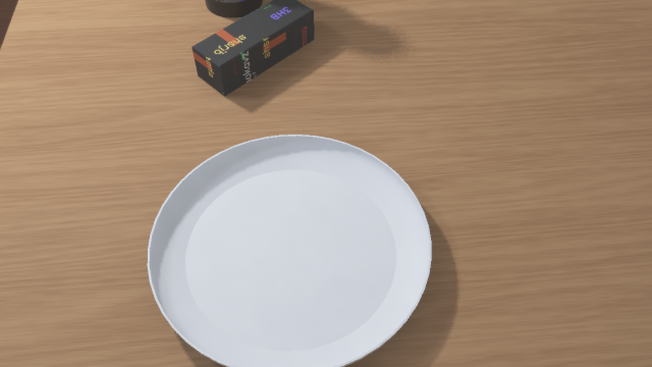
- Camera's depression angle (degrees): 52 degrees
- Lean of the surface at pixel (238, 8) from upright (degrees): 0 degrees
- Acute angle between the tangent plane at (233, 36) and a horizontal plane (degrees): 0 degrees
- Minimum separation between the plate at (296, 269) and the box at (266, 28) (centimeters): 6.3 cm
